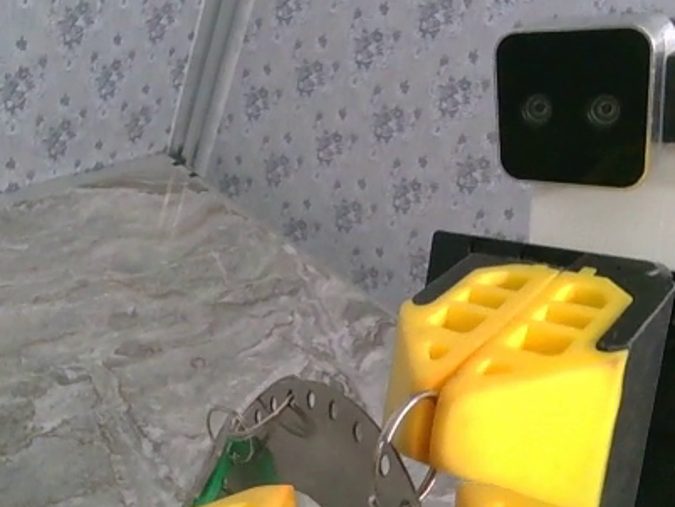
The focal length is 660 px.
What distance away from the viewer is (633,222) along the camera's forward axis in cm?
18.2

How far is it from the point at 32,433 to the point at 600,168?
433 mm

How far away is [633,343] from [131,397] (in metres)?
0.464

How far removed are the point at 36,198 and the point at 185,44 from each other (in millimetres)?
269

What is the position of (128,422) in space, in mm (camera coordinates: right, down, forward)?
(-158, 128, 501)

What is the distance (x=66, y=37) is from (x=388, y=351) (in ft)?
1.488

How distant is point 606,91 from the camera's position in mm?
169

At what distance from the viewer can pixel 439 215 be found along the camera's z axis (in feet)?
2.529

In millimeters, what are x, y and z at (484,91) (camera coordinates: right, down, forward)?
(157, -172, 701)

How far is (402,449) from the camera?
0.120 metres

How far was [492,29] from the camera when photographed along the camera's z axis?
2.228 ft

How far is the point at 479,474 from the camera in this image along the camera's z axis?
4.60 inches

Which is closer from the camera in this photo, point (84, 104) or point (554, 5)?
point (554, 5)

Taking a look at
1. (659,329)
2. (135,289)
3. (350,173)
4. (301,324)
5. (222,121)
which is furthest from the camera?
(222,121)

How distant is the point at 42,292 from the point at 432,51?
46.1 cm

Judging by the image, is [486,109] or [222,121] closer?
[486,109]

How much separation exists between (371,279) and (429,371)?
72.1cm

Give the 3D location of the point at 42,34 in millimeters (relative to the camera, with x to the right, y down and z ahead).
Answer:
(-282, -210, 646)

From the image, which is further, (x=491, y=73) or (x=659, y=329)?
(x=491, y=73)

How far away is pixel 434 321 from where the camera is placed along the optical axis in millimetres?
143

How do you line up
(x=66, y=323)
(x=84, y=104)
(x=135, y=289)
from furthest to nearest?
(x=84, y=104) > (x=135, y=289) > (x=66, y=323)

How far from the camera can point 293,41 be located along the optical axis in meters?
0.801

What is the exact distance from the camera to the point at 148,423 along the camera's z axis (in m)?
0.508
